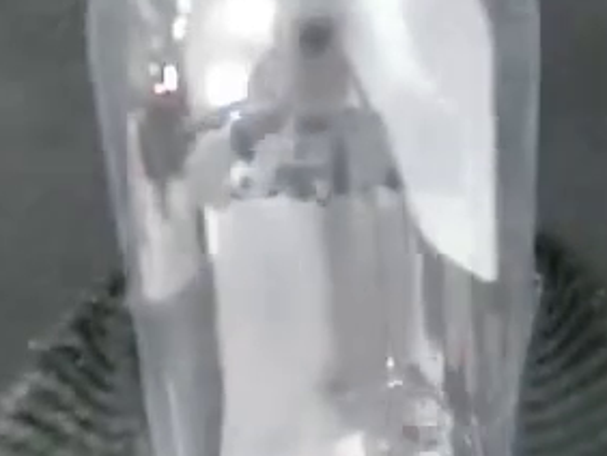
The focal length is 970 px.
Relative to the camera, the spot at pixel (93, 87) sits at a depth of 12.7cm.
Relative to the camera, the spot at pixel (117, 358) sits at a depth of 11.3cm.
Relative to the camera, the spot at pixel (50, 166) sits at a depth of 13.5cm.
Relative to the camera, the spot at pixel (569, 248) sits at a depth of 13.3cm.
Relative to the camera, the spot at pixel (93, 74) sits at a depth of 12.5cm.
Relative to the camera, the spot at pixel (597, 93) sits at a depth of 12.0cm.
